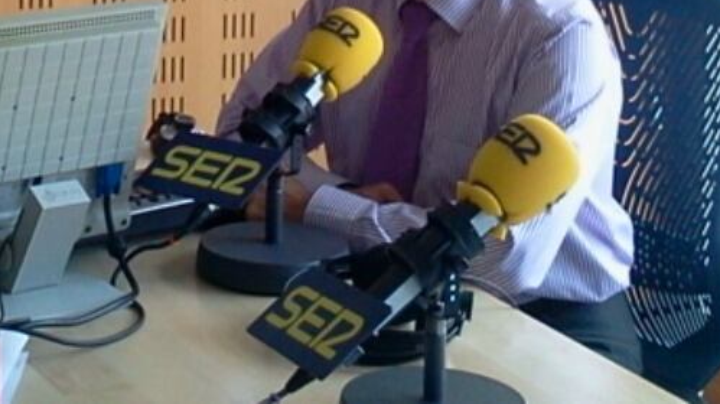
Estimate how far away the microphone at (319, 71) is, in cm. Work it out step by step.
Opposite edges: (245, 142), (370, 17)
True span parallel to the image plane ≈ 20.2 cm
Span in the image = √((370 − 245)² + (142 − 17)²) = 177 px
Focal length ≈ 1920 px
Depth = focal length × true span ÷ span in the image = 1920 × 20.2 ÷ 177 = 219.1 cm
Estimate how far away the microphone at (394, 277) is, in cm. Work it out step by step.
Opposite edges: (261, 403), (565, 133)
True span parallel to the image plane ≈ 38.7 cm
Span in the image = √((565 − 261)² + (403 − 133)²) = 407 px
Depth = focal length × true span ÷ span in the image = 1920 × 38.7 ÷ 407 = 182.6 cm
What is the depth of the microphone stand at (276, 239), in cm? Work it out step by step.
Opposite edges: (196, 271), (348, 245)
True span parallel to the image plane ≈ 18.9 cm
Span in the image = √((348 − 196)² + (271 − 245)²) = 154 px
Depth = focal length × true span ÷ span in the image = 1920 × 18.9 ÷ 154 = 235.6 cm
